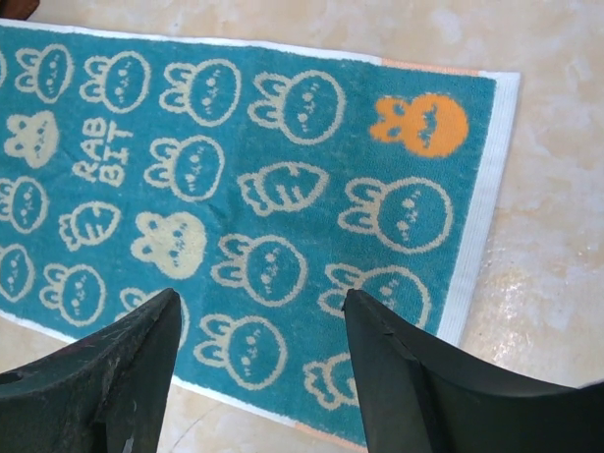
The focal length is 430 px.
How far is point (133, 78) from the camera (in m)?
0.337
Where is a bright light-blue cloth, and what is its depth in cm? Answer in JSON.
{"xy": [253, 176], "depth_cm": 30.0}
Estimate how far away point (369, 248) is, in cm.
27.5
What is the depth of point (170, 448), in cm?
32.0
